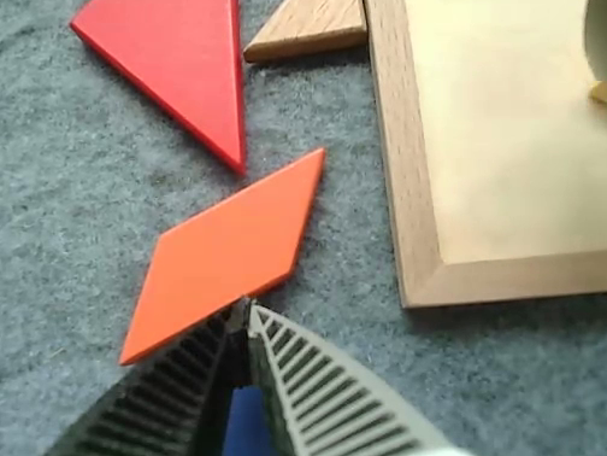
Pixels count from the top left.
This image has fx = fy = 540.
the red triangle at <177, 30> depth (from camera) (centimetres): 15.2
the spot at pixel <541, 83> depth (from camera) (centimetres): 14.9
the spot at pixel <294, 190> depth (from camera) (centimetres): 14.0
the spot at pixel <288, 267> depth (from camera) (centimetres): 13.5
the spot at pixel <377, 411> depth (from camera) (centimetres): 8.7
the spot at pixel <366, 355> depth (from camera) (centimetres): 13.9
